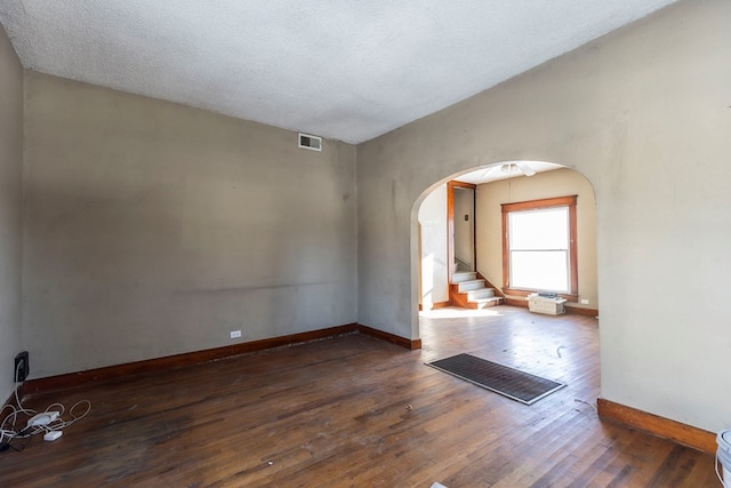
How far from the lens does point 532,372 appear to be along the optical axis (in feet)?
11.5

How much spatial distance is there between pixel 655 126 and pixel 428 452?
9.02 feet

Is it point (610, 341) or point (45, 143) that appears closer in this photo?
point (610, 341)

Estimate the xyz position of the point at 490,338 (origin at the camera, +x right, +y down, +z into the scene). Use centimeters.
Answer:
(183, 138, 477)

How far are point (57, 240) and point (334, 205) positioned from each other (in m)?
3.18

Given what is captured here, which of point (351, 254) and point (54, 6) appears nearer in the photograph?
point (54, 6)

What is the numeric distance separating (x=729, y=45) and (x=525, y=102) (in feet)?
4.26

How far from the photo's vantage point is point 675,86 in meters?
2.24

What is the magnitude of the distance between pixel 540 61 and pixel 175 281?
436 cm

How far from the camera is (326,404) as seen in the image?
2.80 meters

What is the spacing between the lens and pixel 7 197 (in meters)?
2.62

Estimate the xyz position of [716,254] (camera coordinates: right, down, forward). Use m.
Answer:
(2.24, 0.07, 2.08)

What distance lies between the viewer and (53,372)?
3111 millimetres

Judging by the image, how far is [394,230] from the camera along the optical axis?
459 centimetres

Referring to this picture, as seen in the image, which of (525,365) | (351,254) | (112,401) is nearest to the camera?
(112,401)

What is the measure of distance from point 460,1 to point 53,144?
3825 millimetres

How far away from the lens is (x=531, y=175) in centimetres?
712

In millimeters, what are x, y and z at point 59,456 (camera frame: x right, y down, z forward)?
(-1968, 1368, 2102)

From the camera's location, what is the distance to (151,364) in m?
3.55

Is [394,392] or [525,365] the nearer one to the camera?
[394,392]

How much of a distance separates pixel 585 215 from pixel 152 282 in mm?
7379

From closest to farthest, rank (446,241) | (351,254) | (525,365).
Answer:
(525,365) < (351,254) < (446,241)

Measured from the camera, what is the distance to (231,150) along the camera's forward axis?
4141 mm
